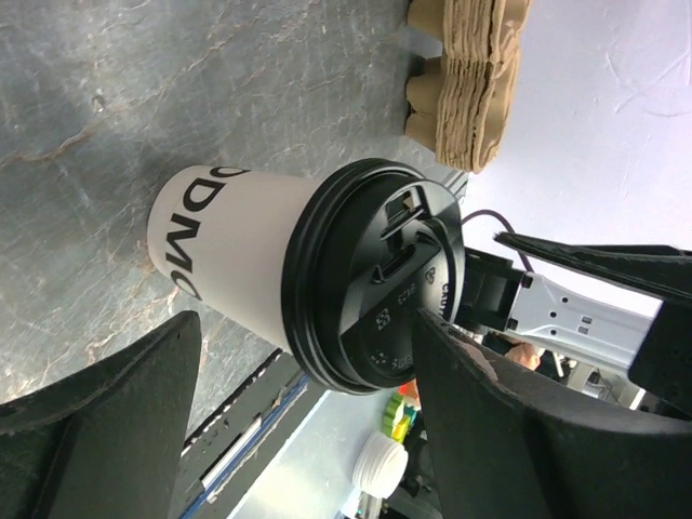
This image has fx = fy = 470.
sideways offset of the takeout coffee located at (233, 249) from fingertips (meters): left: 0.028
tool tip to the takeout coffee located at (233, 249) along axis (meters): 0.038
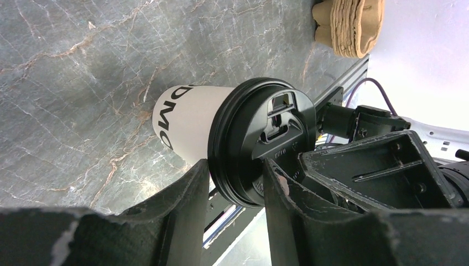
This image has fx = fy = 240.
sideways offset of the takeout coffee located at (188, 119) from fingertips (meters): left: 0.034
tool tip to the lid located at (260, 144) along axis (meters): 0.008
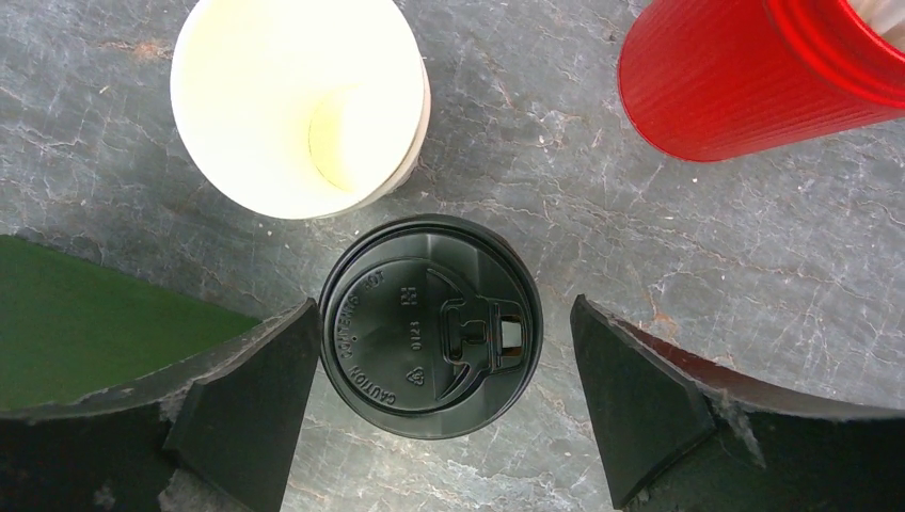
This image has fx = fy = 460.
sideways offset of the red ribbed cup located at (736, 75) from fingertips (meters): right: 0.113
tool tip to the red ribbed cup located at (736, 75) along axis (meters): 0.086
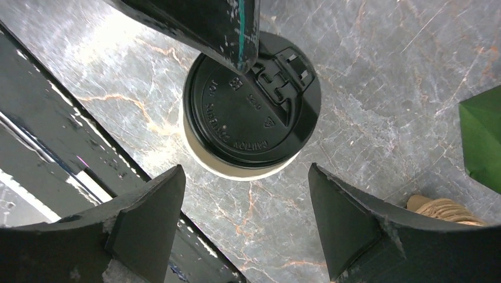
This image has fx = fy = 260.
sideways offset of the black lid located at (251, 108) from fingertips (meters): right: 0.003
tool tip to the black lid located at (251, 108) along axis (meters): 0.031
